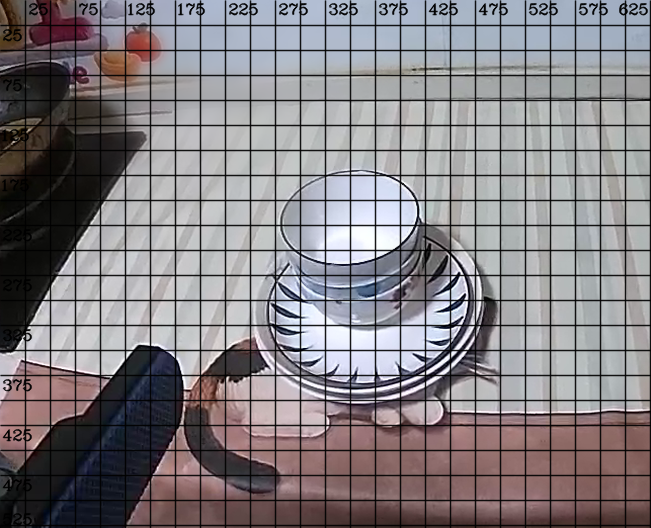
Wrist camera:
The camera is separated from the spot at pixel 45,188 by 74.3 centimeters.
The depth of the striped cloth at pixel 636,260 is 57.2 centimeters.
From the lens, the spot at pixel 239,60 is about 85.5 centimeters away.
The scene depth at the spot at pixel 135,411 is 10.5 centimeters.
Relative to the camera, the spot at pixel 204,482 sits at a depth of 50.6 centimeters.
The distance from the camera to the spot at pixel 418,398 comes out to 52.2 centimeters.
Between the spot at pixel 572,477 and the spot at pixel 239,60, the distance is 68.9 centimeters.
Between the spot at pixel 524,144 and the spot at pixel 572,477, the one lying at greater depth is the spot at pixel 524,144.
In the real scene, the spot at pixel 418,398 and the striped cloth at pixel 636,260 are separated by 26.1 centimeters, point to point.
